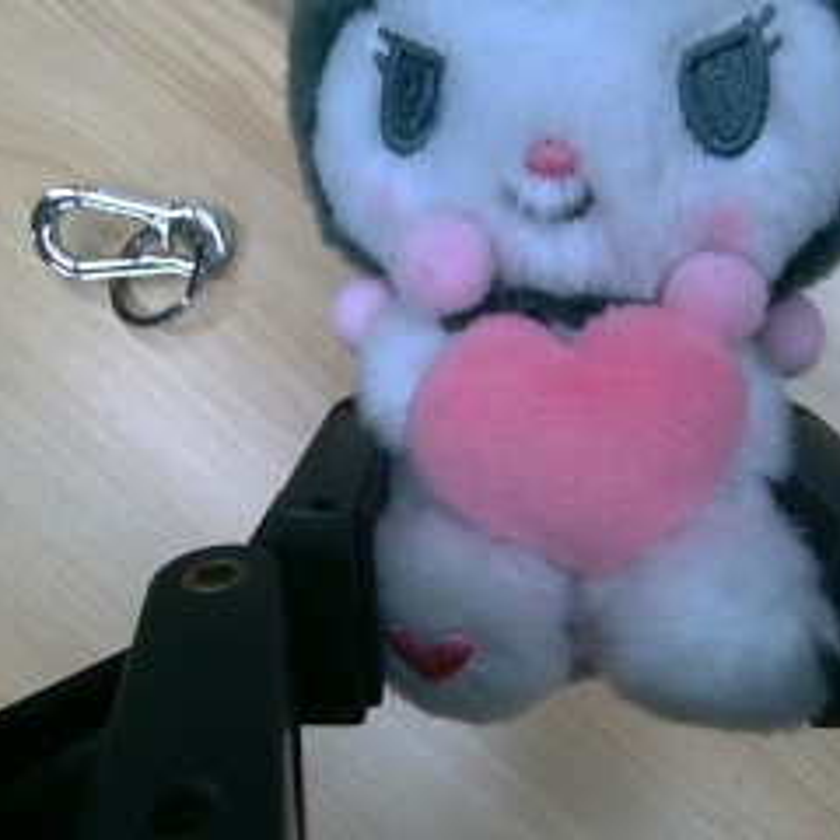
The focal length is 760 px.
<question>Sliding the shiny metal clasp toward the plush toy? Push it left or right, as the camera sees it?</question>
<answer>right</answer>
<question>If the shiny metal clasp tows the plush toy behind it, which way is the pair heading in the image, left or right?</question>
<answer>left</answer>
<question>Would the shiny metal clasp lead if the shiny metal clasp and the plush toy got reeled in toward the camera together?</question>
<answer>no</answer>
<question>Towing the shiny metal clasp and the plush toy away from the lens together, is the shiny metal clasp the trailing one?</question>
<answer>no</answer>
